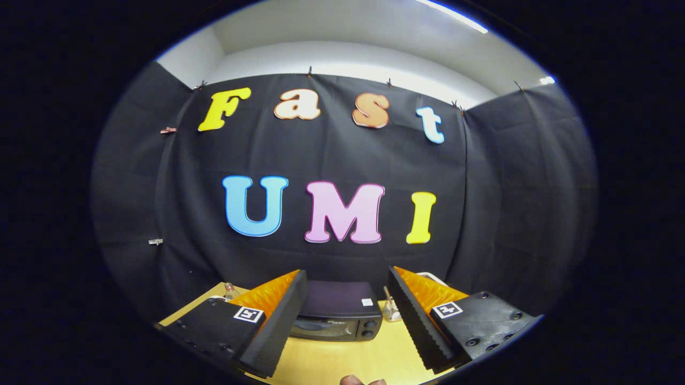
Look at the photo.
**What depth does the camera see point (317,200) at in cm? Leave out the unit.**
79.4

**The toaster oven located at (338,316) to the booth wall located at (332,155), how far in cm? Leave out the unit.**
76.6

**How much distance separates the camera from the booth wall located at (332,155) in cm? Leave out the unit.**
83.8

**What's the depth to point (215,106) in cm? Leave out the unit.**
71.9

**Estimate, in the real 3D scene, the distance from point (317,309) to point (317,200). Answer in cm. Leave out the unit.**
53.2

